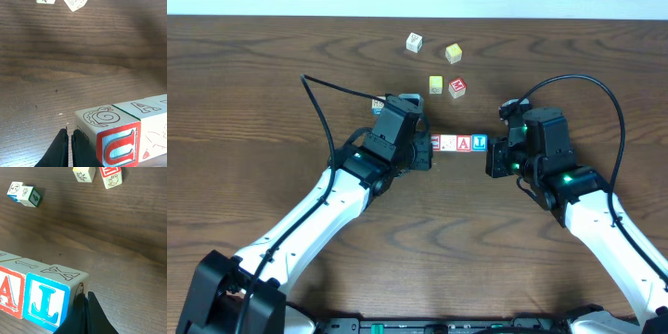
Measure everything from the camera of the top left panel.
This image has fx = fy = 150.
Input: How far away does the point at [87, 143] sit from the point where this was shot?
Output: The depth is 7.6 cm.
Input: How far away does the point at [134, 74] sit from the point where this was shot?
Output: The depth is 29.3 cm.
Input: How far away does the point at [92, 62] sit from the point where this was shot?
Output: The depth is 26.1 cm.
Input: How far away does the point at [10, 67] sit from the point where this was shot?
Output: The depth is 20.6 cm.
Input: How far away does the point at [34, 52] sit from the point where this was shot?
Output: The depth is 22.3 cm.
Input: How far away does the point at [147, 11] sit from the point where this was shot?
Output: The depth is 33.5 cm.
